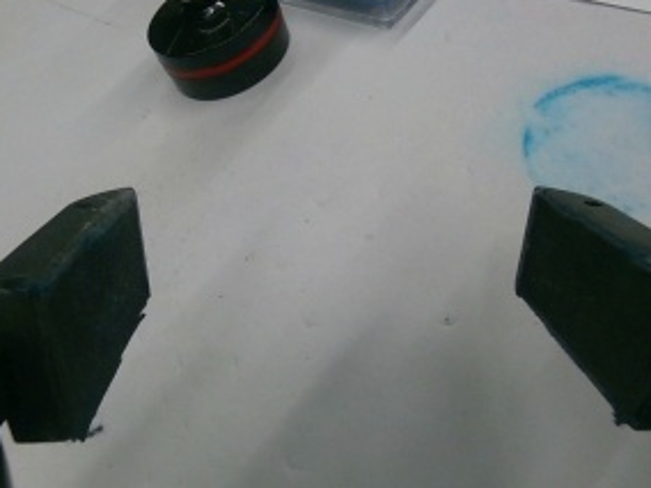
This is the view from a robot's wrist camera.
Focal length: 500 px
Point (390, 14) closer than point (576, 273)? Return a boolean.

false

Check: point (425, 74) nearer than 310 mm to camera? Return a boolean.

true

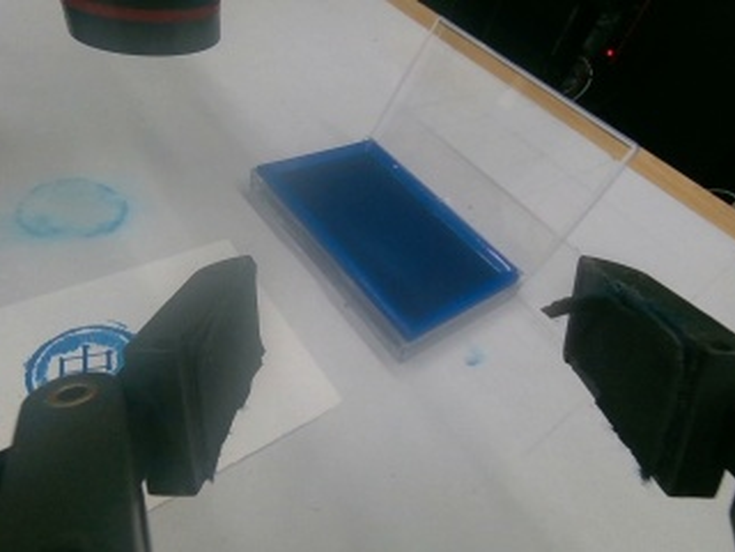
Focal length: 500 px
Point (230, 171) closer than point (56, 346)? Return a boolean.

false

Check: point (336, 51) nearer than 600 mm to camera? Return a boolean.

true

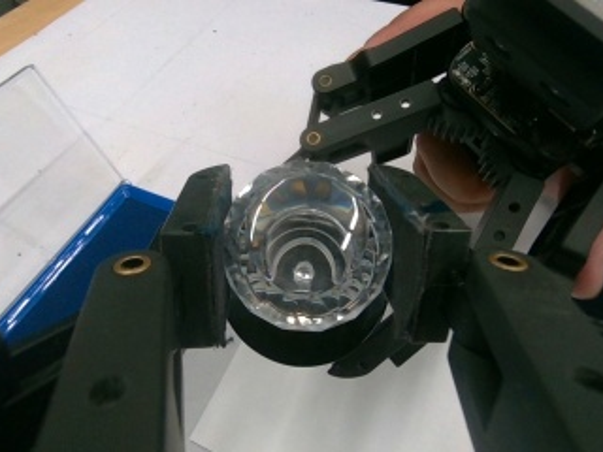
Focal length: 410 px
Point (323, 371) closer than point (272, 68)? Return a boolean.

true

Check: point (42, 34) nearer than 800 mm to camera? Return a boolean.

true

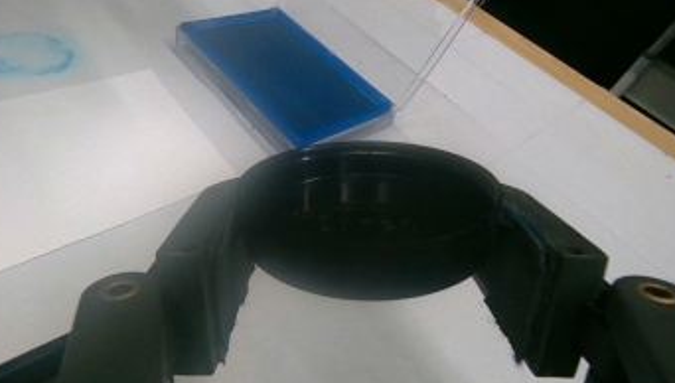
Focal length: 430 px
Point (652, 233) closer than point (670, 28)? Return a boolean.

true

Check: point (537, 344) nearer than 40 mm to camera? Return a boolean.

false

